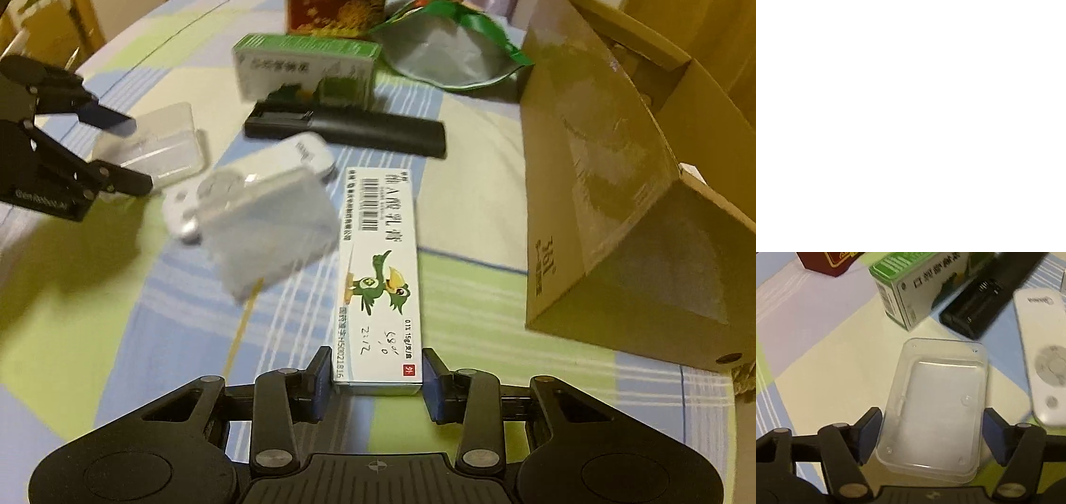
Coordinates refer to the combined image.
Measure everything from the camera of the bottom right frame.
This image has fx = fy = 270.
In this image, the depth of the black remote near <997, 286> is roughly 196 millimetres.
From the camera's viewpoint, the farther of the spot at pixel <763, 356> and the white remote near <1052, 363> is the spot at pixel <763, 356>.
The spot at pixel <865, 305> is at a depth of 234 millimetres.
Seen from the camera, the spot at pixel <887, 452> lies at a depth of 164 millimetres.
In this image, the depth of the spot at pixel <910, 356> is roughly 196 millimetres.
